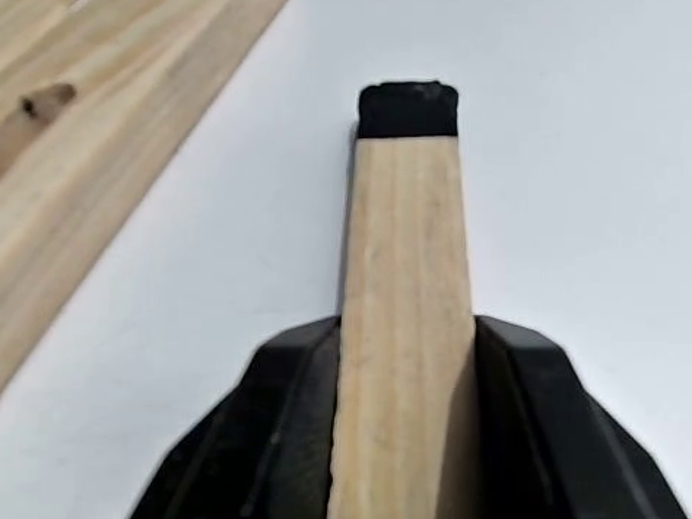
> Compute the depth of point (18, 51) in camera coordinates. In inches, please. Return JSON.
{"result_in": 5.2}
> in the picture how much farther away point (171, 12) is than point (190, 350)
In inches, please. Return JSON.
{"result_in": 1.7}
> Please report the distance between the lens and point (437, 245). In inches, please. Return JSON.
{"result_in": 4.0}
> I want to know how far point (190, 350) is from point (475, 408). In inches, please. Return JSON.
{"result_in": 2.3}
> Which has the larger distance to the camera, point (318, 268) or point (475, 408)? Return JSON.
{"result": "point (318, 268)"}
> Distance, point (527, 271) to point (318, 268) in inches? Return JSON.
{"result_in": 1.9}
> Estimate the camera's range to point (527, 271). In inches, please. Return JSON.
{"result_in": 3.8}
